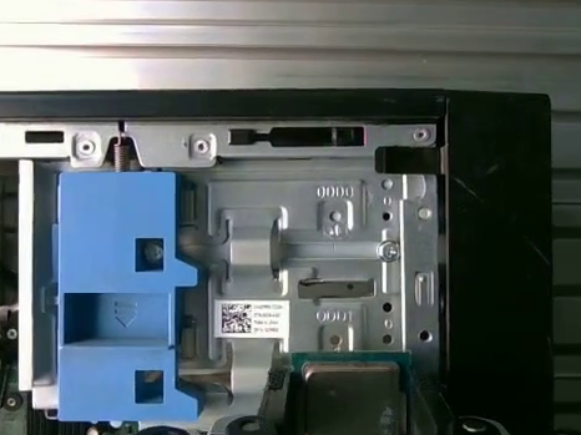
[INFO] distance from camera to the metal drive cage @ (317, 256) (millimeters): 173
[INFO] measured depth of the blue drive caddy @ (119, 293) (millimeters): 173
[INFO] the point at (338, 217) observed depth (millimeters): 172
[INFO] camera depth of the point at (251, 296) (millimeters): 173
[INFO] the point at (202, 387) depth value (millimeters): 172
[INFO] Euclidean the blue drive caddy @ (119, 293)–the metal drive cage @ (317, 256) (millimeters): 69
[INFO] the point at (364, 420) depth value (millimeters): 154
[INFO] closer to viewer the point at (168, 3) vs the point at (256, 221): point at (256, 221)
